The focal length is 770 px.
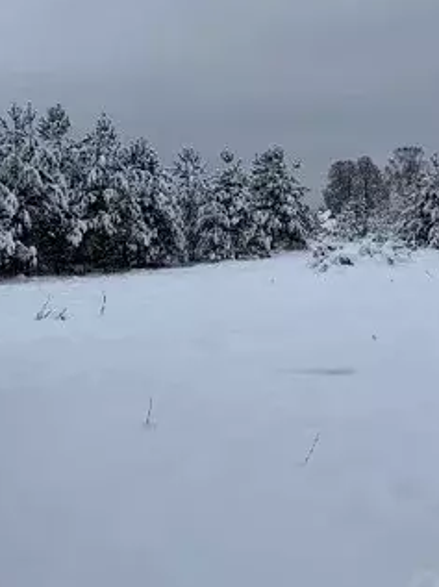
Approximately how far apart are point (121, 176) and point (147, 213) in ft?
6.90

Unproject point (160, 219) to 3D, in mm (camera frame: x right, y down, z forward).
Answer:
(-1872, -2377, 24399)

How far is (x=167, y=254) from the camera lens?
81.8ft

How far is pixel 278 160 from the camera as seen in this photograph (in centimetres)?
2939

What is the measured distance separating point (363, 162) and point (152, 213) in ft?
139

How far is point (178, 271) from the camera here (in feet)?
66.2

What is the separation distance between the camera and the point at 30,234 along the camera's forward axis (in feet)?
71.2

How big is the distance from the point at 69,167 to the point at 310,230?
11.5m

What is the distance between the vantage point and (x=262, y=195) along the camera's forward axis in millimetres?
29437

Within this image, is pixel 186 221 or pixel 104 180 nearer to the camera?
pixel 104 180

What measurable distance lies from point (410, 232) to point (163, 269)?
1041 centimetres

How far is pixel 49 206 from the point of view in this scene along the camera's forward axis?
21.3 meters

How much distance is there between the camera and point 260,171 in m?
29.5

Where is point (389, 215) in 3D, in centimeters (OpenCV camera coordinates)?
(865, -394, 3861)

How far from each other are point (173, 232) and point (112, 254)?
7.46 feet

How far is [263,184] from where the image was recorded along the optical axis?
29.5 metres

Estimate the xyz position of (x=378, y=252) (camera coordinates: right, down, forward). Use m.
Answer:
(3.98, -1.04, 19.18)

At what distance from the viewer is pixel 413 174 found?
5465 cm

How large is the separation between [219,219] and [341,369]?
21.6m

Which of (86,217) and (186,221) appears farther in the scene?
(186,221)
